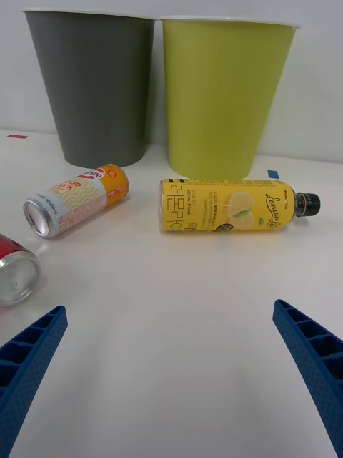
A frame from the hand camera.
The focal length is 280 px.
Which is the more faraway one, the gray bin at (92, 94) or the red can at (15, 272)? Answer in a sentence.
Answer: The more distant is the gray bin.
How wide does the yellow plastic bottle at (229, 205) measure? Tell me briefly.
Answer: 62 mm, roughly.
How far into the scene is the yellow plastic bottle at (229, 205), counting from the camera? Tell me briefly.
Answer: Close to 326 mm.
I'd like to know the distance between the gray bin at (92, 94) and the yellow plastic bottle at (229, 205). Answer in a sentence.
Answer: They're about 281 mm apart.
